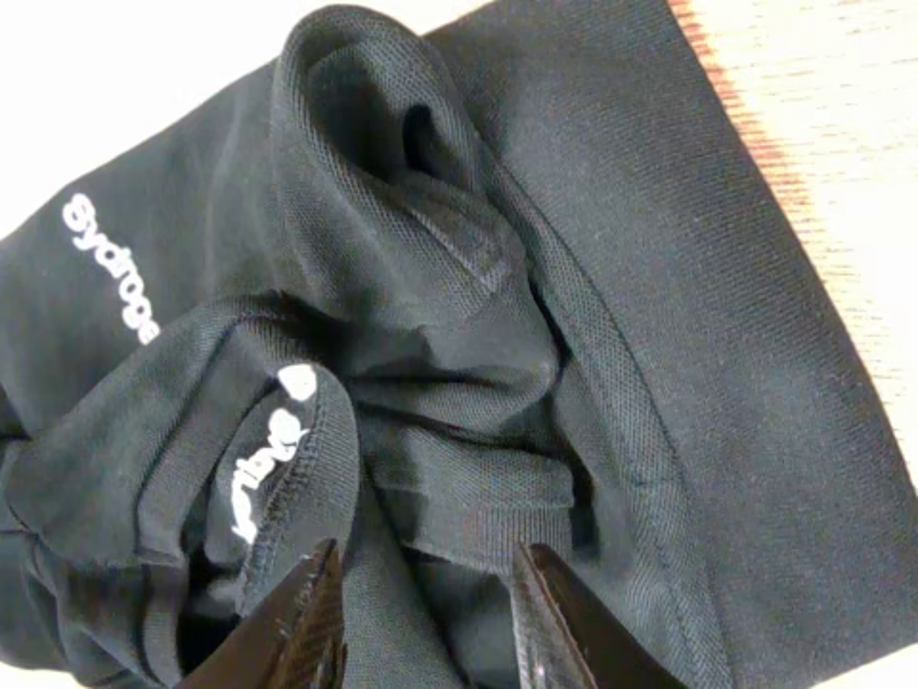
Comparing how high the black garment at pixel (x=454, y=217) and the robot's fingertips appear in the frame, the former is higher.
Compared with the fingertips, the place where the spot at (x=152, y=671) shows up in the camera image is lower.
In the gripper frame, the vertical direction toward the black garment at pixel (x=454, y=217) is up.
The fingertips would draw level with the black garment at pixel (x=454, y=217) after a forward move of 0.051 m.
